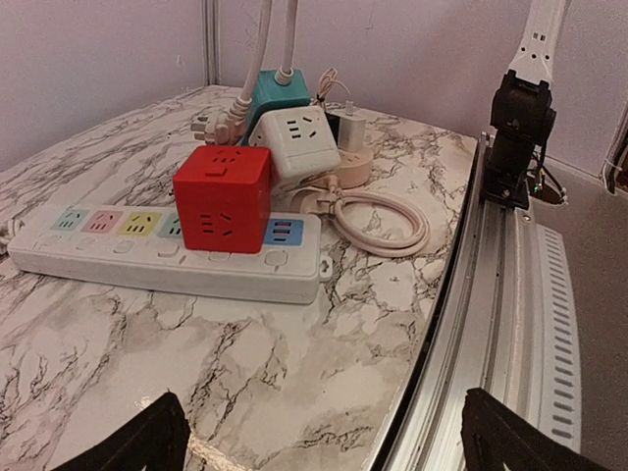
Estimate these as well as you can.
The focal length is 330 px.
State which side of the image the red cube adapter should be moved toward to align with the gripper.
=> right
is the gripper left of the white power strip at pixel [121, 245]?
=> no
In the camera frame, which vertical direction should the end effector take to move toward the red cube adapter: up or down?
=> up
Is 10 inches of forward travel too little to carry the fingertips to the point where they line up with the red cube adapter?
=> no
